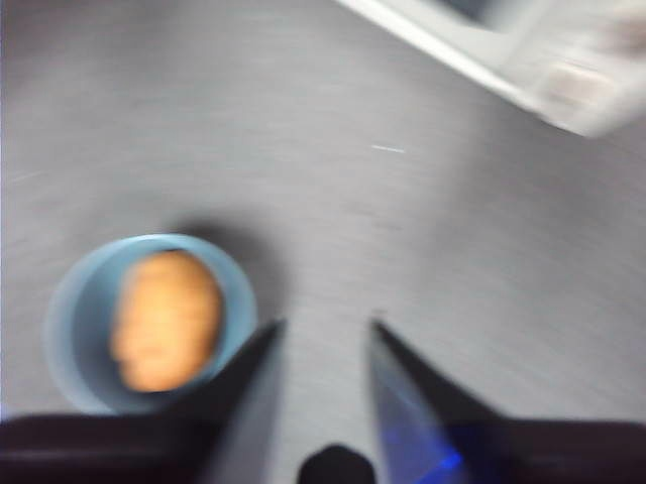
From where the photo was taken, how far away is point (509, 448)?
55 mm

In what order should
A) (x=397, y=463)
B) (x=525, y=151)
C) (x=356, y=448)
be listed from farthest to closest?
(x=525, y=151)
(x=356, y=448)
(x=397, y=463)

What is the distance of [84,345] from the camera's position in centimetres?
30.7

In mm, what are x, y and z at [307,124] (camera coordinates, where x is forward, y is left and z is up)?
(362, 19, 92)

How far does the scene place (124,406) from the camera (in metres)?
0.295

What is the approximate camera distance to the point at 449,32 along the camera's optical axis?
12.58 inches

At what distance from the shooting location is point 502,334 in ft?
1.147

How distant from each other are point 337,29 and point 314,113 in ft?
0.235

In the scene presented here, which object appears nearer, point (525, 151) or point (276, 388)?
point (276, 388)

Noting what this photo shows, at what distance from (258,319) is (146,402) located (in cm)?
9.3

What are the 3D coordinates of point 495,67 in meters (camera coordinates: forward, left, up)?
(0.326, -0.117, 0.124)

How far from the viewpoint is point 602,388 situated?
346 millimetres

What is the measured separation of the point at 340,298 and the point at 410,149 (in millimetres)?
130

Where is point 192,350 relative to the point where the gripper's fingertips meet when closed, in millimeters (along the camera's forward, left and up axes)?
(161, 89, -45)

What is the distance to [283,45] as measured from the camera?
36.7 centimetres

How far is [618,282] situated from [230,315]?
29.6cm

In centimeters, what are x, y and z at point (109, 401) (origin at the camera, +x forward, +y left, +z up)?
(29.3, 14.2, -10.4)

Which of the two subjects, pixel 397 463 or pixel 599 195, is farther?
pixel 599 195

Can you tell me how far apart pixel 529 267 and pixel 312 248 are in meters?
0.169

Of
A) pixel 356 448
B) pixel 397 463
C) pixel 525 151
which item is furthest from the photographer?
pixel 525 151

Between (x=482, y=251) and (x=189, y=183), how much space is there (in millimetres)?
235

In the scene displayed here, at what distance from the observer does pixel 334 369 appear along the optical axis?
346mm

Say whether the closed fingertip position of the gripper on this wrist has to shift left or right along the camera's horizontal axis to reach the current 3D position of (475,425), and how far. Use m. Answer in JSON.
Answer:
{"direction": "right", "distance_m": 0.020}

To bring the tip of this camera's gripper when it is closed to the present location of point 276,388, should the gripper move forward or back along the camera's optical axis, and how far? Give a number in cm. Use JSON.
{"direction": "back", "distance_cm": 2.5}

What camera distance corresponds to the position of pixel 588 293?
35.3 cm

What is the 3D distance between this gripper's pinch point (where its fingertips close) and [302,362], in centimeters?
22.4

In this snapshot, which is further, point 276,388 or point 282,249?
point 282,249
